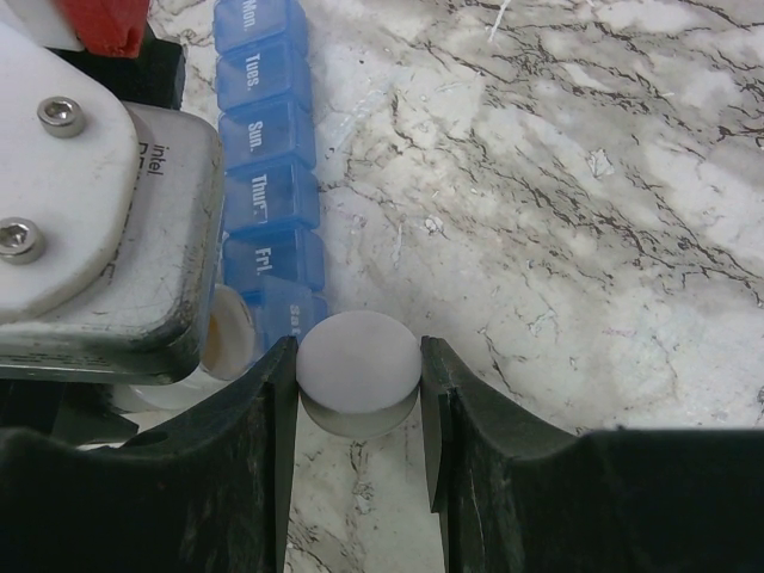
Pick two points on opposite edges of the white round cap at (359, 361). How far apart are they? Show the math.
Physical span: about 3.8 cm
Opposite edges: (359, 312), (359, 437)
Apparent span = 437 - 312 = 125 px
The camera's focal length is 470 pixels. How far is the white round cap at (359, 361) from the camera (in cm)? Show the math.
Depth = focal length * physical span / apparent span = 470 * 3.8 / 125 = 14.3 cm
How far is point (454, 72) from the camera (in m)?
0.20
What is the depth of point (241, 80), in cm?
20.5
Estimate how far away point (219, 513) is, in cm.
7.4
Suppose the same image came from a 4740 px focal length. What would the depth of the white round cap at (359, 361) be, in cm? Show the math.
Depth = focal length * physical span / apparent span = 4740 * 3.8 / 125 = 144.1 cm
